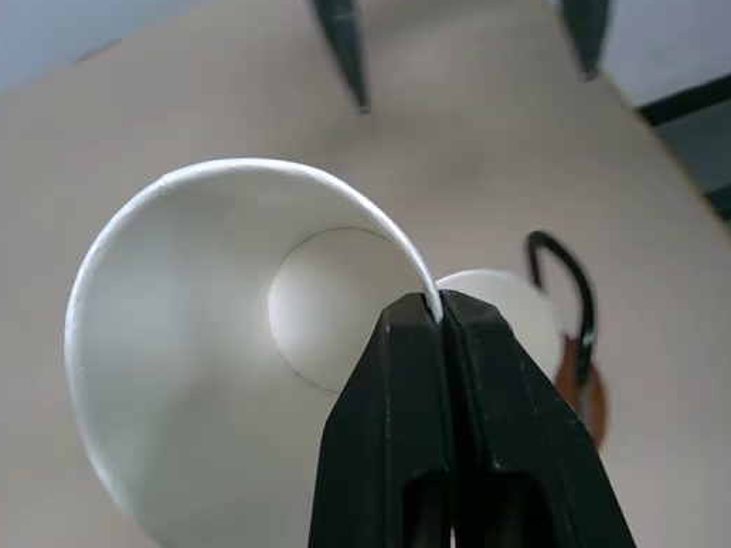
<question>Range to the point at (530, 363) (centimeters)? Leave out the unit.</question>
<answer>7.1</answer>
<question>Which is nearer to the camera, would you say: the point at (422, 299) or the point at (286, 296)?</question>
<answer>point at (422, 299)</answer>
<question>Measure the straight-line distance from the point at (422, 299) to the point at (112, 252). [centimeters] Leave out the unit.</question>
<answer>5.5</answer>
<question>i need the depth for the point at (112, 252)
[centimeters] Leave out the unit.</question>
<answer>9.9</answer>
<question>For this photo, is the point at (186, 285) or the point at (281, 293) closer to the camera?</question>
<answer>point at (186, 285)</answer>
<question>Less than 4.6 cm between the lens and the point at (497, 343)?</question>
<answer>no</answer>
